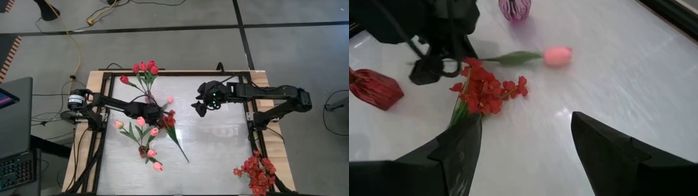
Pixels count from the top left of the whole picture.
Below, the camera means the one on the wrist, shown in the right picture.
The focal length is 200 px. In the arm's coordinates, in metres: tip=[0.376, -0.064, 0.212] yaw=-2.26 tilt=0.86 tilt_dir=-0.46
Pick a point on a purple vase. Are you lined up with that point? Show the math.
Purple vase: at (515, 5)
Where the gripper would land if it went straight down: (553, 162)
Error right in the image ~ -0.039 m
Error up in the image ~ 0.267 m
Image right, in the arm's axes = (cos(yaw), sin(yaw)) = (cos(-2.26), sin(-2.26)) = (-0.636, -0.772)
Image up, in the arm's axes = (-sin(yaw), cos(yaw)) = (0.772, -0.636)
Move = error right * image right + error up * image up = -0.039 * (-0.636, -0.772) + 0.267 * (0.772, -0.636) = (0.231, -0.140) m
Target = tip + move = (0.376, -0.064) + (0.231, -0.140) = (0.607, -0.204) m
Distance to move = sqrt(0.231**2 + (-0.140)**2) = 0.270 m
Lined up (within 0.02 m)? 0.270 >= 0.02, so no
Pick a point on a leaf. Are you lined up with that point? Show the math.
Leaf: at (515, 57)
Where the gripper would land if it went straight down: (553, 162)
Error right in the image ~ -0.053 m
Error up in the image ~ 0.192 m
Image right, in the arm's axes = (cos(yaw), sin(yaw)) = (cos(-2.26), sin(-2.26)) = (-0.636, -0.772)
Image up, in the arm's axes = (-sin(yaw), cos(yaw)) = (0.772, -0.636)
Move = error right * image right + error up * image up = -0.053 * (-0.636, -0.772) + 0.192 * (0.772, -0.636) = (0.182, -0.081) m
Target = tip + move = (0.376, -0.064) + (0.182, -0.081) = (0.558, -0.145) m
Distance to move = sqrt(0.182**2 + (-0.081)**2) = 0.199 m
Lined up (within 0.02 m)? 0.199 >= 0.02, so no
